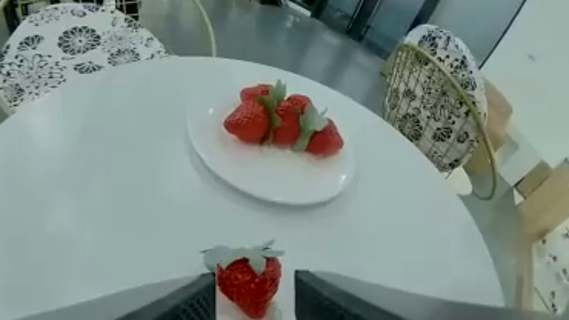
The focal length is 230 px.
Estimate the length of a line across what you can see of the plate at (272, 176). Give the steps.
Actual size ≈ 14.0 cm
Edges: (188, 120), (348, 181)
Apparent size = √((348 - 188)² + (181 - 120)²) = 171 px
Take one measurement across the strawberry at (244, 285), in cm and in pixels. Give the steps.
Actual size ≈ 3.5 cm
Edges: (241, 247), (247, 315)
Apparent size = √((247 - 241)² + (315 - 247)²) = 68 px
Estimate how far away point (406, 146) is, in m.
0.27
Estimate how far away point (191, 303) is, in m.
0.09
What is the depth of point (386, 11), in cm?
275.2
